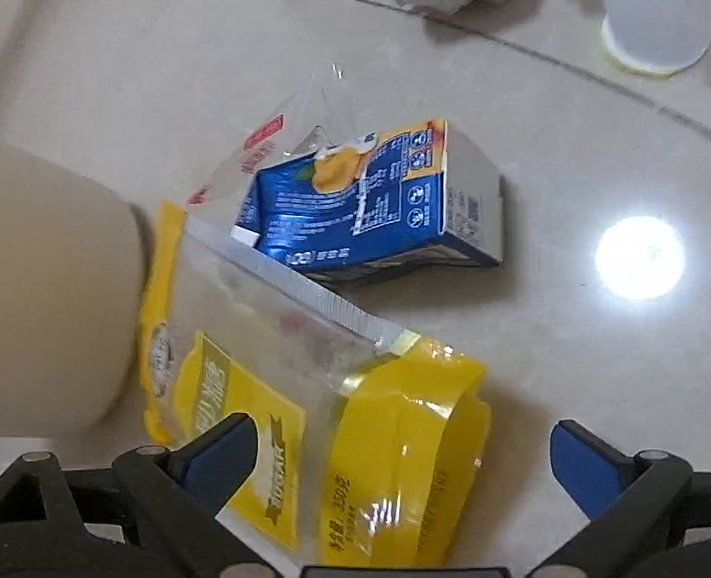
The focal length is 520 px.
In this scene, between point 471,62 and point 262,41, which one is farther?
point 262,41

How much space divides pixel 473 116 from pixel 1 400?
0.957 feet

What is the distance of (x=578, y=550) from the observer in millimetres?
59

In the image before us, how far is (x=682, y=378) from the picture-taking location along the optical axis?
0.13 m

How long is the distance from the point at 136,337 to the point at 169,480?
0.807 ft

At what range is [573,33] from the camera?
0.17m

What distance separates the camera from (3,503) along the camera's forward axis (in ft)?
0.23

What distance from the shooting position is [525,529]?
0.15 meters

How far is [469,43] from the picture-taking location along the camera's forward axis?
20.6cm

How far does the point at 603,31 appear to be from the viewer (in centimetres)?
16.1

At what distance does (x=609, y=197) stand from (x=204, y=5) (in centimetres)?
37.4

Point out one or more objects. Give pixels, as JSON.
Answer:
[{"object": "yellow snack bag", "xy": [310, 420]}]

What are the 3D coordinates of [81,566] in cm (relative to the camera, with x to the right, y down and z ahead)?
(-3.6, 3.5, 5.4)

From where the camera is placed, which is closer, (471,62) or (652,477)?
(652,477)

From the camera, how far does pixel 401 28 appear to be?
236 millimetres

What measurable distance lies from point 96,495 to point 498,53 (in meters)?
0.20

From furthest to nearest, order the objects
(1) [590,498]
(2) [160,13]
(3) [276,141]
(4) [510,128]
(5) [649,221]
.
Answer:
(2) [160,13]
(3) [276,141]
(4) [510,128]
(5) [649,221]
(1) [590,498]

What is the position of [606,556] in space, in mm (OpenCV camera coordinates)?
(32, 35, 57)
